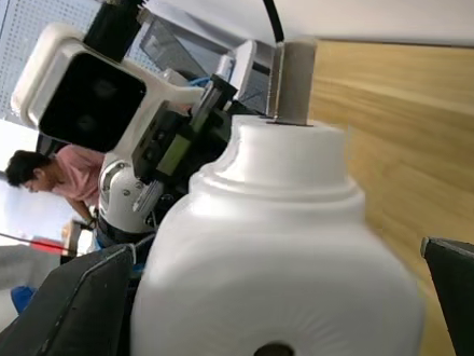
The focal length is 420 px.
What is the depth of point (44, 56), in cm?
17.6
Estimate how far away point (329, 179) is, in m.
0.086
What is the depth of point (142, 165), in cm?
19.7
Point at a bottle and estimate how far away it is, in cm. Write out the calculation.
Pixel: (279, 316)
Endpoints: (137, 293), (419, 293)
Apparent size = 419 - 137 = 282 px
Actual size ≈ 5.7 cm
Distance = focal length * actual size / apparent size = 420 * 5.7 / 282 = 8.5 cm
